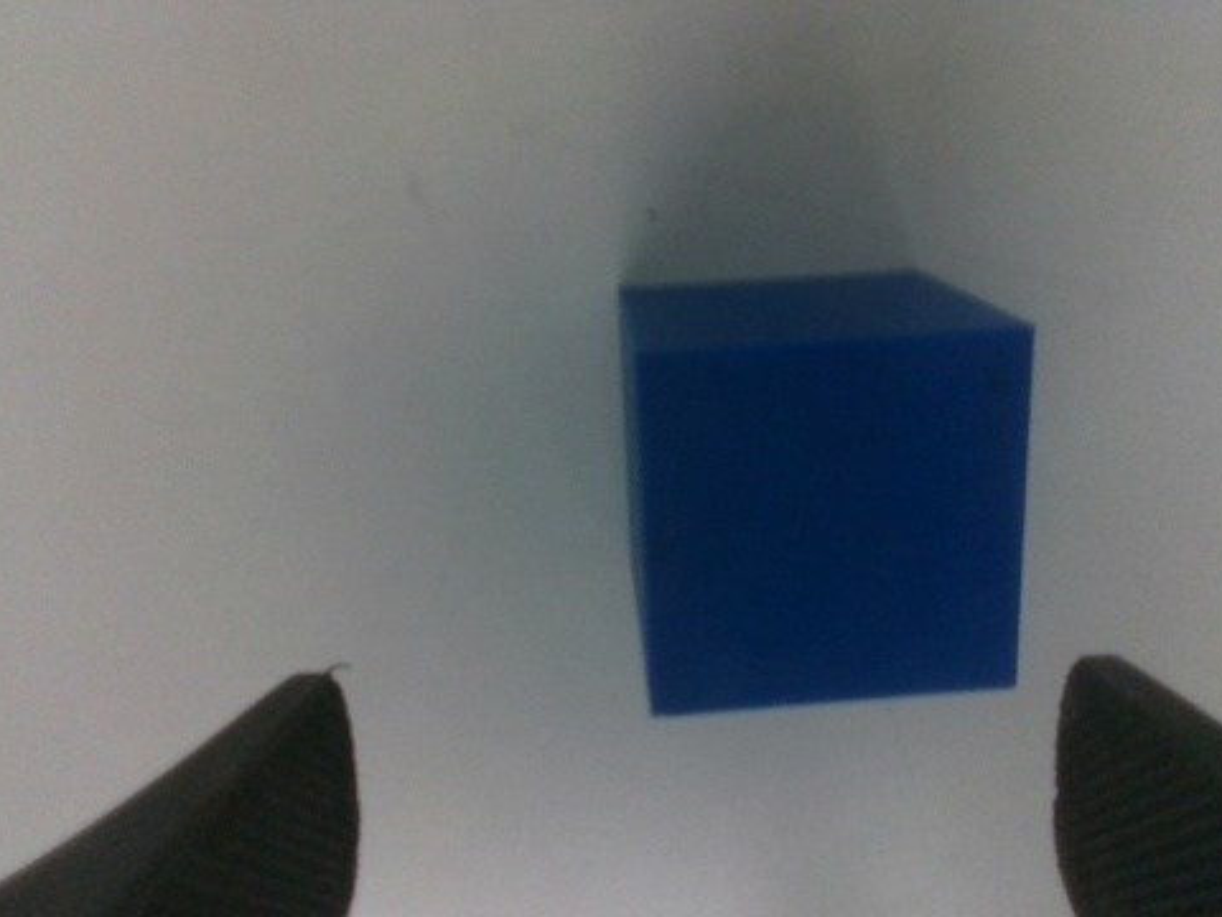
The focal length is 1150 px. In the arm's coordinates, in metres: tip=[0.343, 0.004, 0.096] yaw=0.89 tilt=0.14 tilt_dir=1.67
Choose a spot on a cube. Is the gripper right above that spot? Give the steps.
Cube: at (828, 390)
Going straight down, the gripper lands at: (679, 610)
Gap right in the image ≈ 0.021 m
Gap up in the image ≈ 0.028 m
Image right, in the arm's axes = (cos(yaw), sin(yaw)) = (cos(0.89), sin(0.89)) = (0.629, 0.777)
Image up, in the arm's axes = (-sin(yaw), cos(yaw)) = (-0.777, 0.629)
Move = gap right × image right + gap up × image up = 0.021 × (0.629, 0.777) + 0.028 × (-0.777, 0.629) = (-0.009, 0.034) m
New position = tip + move = (0.343, 0.004) + (-0.009, 0.034) = (0.334, 0.038) m
Distance to move = √((-0.009)² + 0.034²) = 0.035 m
Lined up (within 0.02 m)? 0.035 ≥ 0.02, so no
